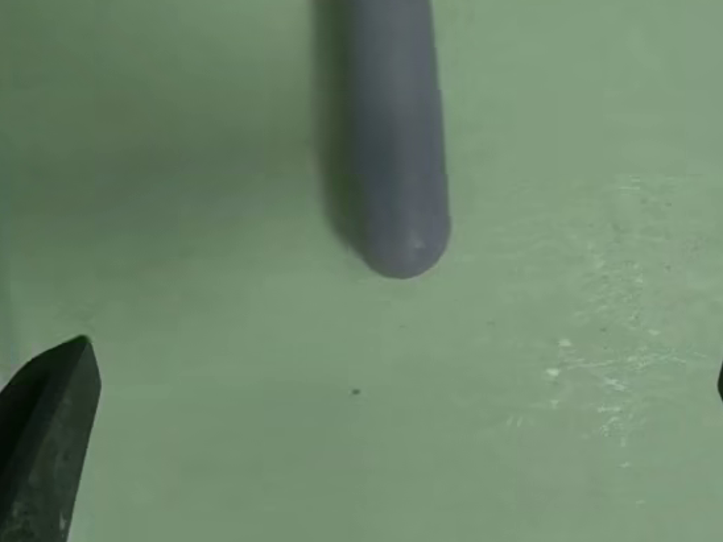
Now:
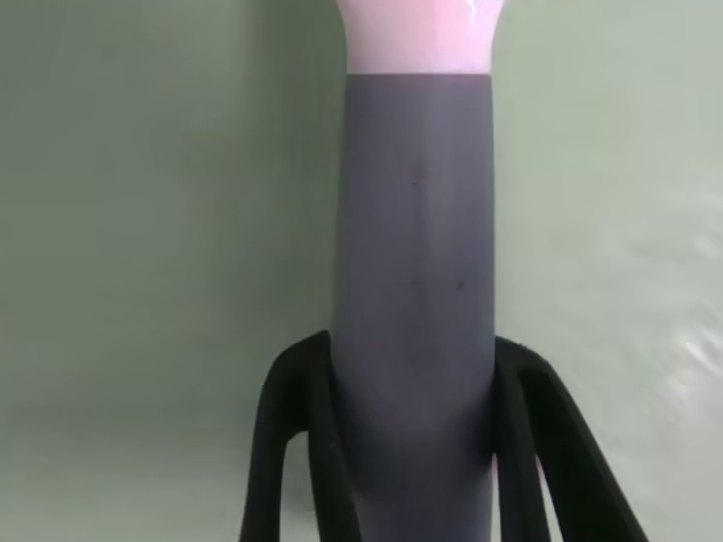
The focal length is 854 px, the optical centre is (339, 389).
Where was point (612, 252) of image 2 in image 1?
[577, 103]
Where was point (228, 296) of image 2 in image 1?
[326, 123]
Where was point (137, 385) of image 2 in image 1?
[261, 186]
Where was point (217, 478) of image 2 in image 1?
[309, 258]
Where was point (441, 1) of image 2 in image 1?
out of view
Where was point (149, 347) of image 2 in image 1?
[271, 158]
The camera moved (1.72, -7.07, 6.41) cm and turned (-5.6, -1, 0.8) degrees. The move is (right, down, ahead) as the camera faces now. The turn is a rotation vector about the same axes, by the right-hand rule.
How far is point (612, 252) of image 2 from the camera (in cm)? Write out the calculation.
In image 1: (577, 103)
Lens distortion: small
Corrected for the turn = (577, 103) rotated by (5.6, 1, -0.8) degrees = (598, 1)
Shift in y = 1 − 252 = -251 px
Pixels from centre = 1 − 389 = -388 px
Depth = (focal length × move down − pixels from centre × move ahead) ÷ shift = (854 × (-7.07) − (-388) × 6.41) ÷ (-251) = (-6037.78 − (-2487.08)) ÷ (-251) = -3550.7 ÷ (-251) = 14.1 cm
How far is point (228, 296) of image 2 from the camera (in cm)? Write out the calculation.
In image 1: (326, 123)
Lens distortion: small
Corrected for the turn = (326, 123) rotated by (5.6, 1, -0.8) degrees = (336, 28)
Shift in y = 28 − 296 = -268 px
Pixels from centre = 28 − 389 = -361 px
Depth = (focal length × move down − pixels from centre × move ahead) ÷ shift = (854 × (-7.07) − (-361) × 6.41) ÷ (-268) = (-6037.78 − (-2314.01)) ÷ (-268) = -3723.77 ÷ (-268) = 13.9 cm
